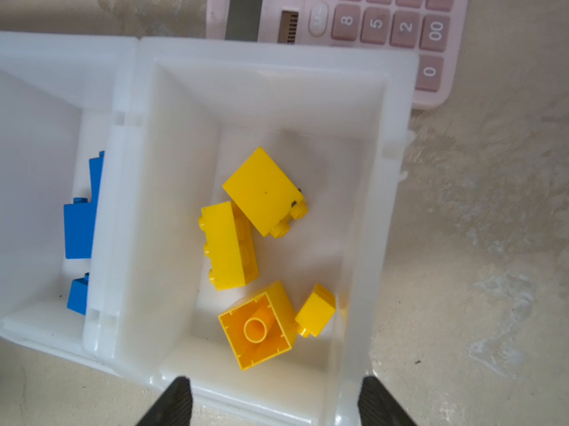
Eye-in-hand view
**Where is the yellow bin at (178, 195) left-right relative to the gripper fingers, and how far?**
Left by 53 millimeters

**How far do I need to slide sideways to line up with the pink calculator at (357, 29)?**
Right by 50 millimeters

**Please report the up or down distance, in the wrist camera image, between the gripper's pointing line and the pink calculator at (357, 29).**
Up by 113 millimeters

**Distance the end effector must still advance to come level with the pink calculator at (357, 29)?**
Around 136 millimeters

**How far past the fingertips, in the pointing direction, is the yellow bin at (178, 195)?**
Around 92 millimeters

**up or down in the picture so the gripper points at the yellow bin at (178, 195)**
Up

